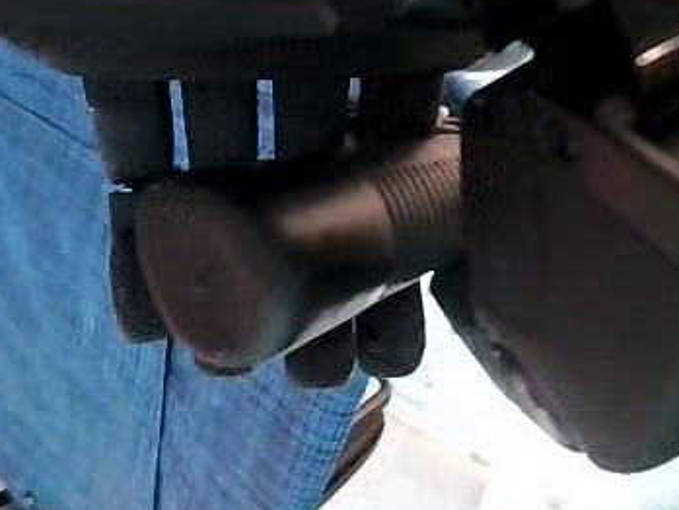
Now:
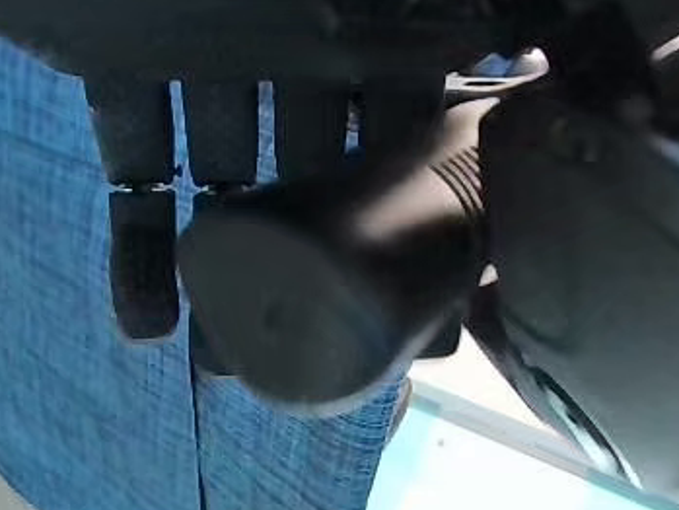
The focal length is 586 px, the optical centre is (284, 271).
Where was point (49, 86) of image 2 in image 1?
hidden
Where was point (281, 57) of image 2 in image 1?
on the gripper
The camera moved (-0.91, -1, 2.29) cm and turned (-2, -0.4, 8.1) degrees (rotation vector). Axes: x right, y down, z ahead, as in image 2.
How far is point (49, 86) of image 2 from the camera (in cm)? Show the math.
Match in image 1: hidden, so can't triangulate
Depth ≈ 29.6 cm
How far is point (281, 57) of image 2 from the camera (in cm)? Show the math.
Match in image 1: it moves with the camera, so can't triangulate
Depth ≈ 6.7 cm
